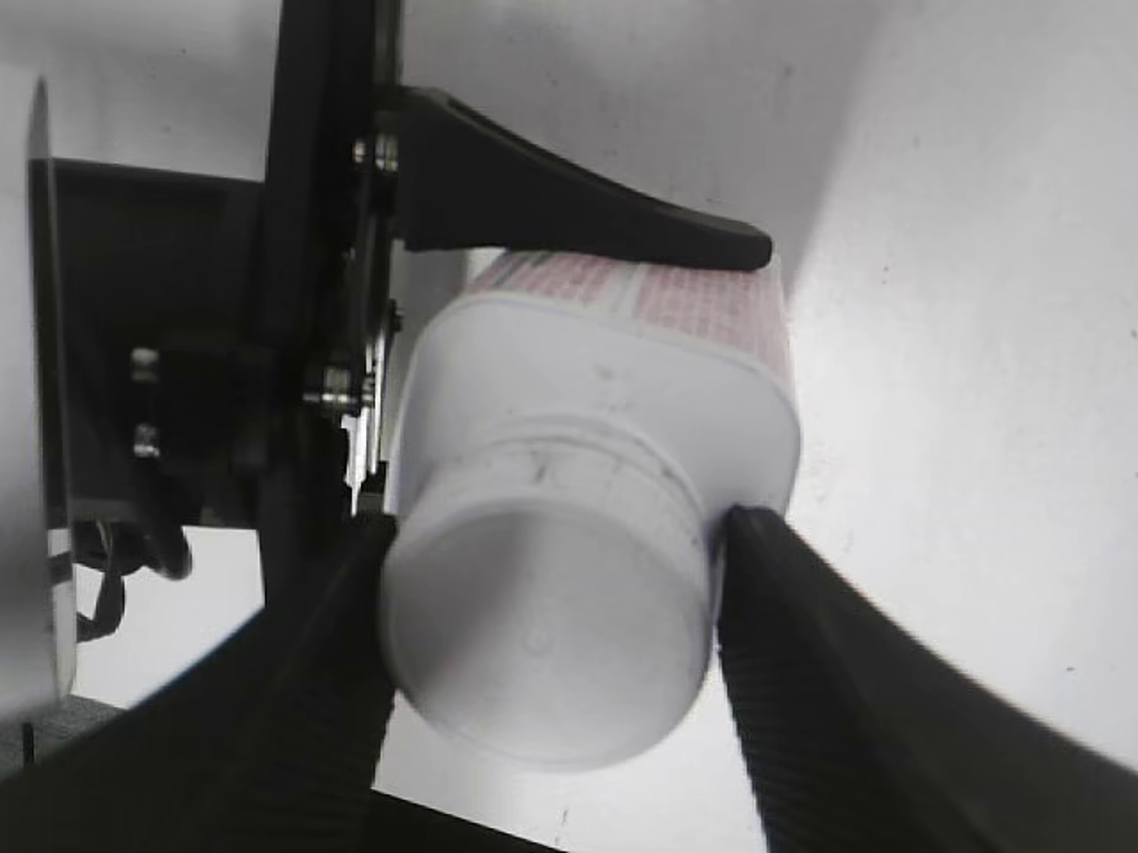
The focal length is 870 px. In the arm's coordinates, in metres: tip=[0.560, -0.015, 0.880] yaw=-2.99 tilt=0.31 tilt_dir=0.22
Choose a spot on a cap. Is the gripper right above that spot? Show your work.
Cap: pixel (543, 622)
Going straight down, the gripper lands at: (565, 577)
Error right in the picture ≈ 0.005 m (measured in the arm's xy plane; from this camera angle, the point appears left of the landing spot)
Error up in the picture ≈ 0.011 m (measured in the arm's xy plane; from this camera angle, the point appears below the landing spot)
Picture right, in the arm's axes = (cos(yaw), sin(yaw)) = (cos(-2.99), sin(-2.99)) = (-0.989, -0.151)
Picture up, in the arm's axes = (-sin(yaw), cos(yaw)) = (0.151, -0.989)
Move = error right · picture right + error up · picture up = 0.005 · (-0.989, -0.151) + 0.011 · (0.151, -0.989) = (-0.003, -0.012) m
Goal = tip + move = (0.560, -0.015) + (-0.003, -0.012) = (0.557, -0.027) m
Distance to move = √((-0.003)² + (-0.012)²) = 0.012 m
Lined up (within 0.02 m)? 0.012 < 0.02, so yes
